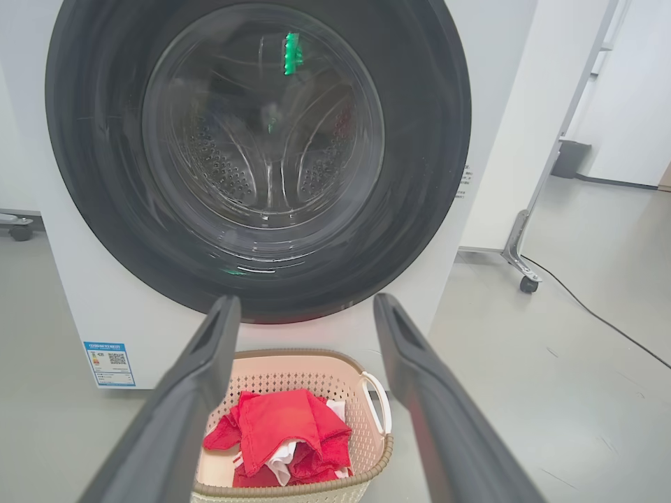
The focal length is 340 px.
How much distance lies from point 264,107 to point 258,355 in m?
0.36

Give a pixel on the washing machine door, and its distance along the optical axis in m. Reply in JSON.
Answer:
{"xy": [258, 161], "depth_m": 0.426}

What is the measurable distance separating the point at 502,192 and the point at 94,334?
4.002 ft

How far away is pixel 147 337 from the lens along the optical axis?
1.607ft

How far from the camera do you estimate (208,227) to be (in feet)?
1.42

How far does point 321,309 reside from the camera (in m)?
0.46

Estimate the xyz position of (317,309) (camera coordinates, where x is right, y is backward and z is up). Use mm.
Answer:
(-24, -461, -79)

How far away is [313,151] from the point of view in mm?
425

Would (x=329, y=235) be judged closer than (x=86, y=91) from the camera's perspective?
No

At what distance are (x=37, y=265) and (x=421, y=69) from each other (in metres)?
1.01

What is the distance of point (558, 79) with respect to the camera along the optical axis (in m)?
1.04

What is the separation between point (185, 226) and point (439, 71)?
0.33 meters

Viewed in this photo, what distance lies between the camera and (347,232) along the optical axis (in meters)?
0.45

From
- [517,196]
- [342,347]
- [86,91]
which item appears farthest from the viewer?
[517,196]

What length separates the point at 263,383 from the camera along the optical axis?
0.55m

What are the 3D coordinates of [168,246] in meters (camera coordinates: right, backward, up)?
(-0.200, -0.392, 0.007)

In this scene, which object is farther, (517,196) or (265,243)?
(517,196)

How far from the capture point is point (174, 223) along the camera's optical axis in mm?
398
